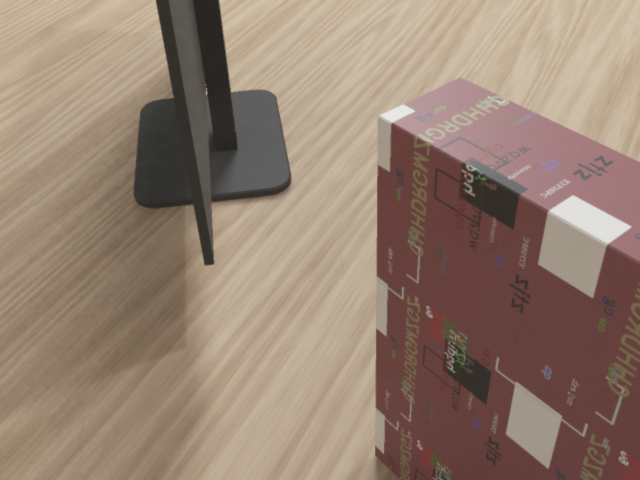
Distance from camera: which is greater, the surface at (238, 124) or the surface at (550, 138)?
the surface at (238, 124)
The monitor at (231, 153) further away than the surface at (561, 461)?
yes
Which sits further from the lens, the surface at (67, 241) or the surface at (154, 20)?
the surface at (154, 20)
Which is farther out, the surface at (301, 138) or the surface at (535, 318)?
the surface at (301, 138)
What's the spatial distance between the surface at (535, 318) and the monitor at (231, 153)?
57 cm
